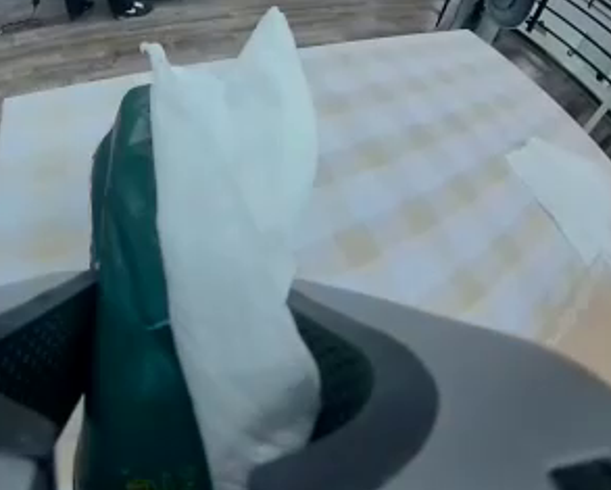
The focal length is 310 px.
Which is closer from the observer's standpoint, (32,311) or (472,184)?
(32,311)

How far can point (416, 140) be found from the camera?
0.34m

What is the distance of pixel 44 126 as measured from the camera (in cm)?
20.6

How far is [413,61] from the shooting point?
1.396 ft

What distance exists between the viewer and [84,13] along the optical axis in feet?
4.32

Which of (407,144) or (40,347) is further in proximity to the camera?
(407,144)

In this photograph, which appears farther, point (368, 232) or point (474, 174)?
point (474, 174)

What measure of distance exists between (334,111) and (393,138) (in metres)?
0.07

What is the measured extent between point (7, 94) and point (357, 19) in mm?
2406

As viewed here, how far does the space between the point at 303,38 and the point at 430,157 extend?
1818mm

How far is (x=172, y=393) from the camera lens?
8.4 centimetres

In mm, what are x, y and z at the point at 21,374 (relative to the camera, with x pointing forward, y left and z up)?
(60, 63, -39)

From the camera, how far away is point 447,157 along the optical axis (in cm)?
34.2

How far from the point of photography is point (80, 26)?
4.129ft

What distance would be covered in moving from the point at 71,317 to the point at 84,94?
270mm

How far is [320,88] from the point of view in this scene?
33.5 centimetres

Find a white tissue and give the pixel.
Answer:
(230, 203)

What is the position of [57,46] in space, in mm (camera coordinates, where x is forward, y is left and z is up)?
(1131, 1347, 1042)
